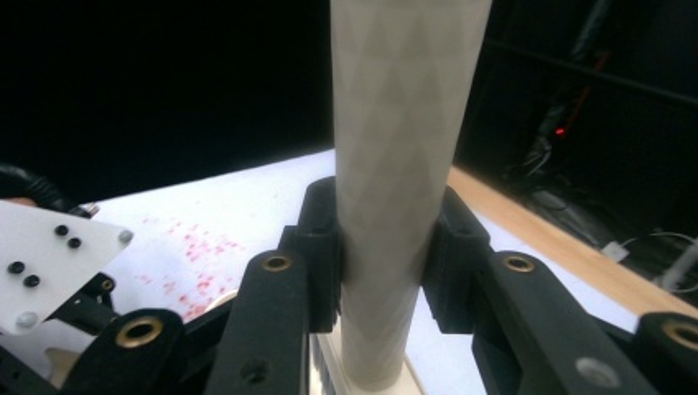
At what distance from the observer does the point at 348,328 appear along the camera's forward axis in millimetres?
110

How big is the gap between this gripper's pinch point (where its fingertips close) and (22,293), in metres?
0.133

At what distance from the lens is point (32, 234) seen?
0.138 metres

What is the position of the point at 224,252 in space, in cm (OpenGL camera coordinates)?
(-11.6, -5.2, -33.4)

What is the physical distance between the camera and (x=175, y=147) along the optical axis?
0.817m

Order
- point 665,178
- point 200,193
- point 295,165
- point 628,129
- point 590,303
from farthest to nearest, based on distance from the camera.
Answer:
point 628,129
point 665,178
point 295,165
point 200,193
point 590,303

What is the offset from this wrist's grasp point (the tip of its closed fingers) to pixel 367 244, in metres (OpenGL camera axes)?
(-0.004, -0.004, 0.032)

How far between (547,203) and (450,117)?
1.967 meters

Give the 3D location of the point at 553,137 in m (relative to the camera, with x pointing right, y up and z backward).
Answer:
(0.997, 0.290, -1.726)

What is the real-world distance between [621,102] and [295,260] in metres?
1.859

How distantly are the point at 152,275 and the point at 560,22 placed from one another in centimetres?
178.6

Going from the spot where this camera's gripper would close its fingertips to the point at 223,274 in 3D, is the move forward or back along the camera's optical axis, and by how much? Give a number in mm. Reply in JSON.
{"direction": "forward", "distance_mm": 199}

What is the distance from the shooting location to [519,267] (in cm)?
7.3

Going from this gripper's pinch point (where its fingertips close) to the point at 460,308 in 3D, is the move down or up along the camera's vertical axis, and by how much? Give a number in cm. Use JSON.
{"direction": "down", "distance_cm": 1.9}

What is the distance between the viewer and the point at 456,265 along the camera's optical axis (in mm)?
78

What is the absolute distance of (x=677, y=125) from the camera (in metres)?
1.294

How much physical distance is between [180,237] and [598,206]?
5.927 feet

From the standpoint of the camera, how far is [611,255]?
4.756 feet

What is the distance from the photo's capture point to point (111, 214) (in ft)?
1.184

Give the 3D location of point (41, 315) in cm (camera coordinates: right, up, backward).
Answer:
(-11.5, -4.4, -13.3)

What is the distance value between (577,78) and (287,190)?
913 millimetres

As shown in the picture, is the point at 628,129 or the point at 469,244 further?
the point at 628,129

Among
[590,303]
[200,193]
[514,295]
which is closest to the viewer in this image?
[514,295]

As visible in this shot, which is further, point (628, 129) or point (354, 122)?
point (628, 129)

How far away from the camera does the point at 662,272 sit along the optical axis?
52.88 inches

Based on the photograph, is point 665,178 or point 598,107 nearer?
point 665,178

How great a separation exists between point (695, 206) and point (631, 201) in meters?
0.214
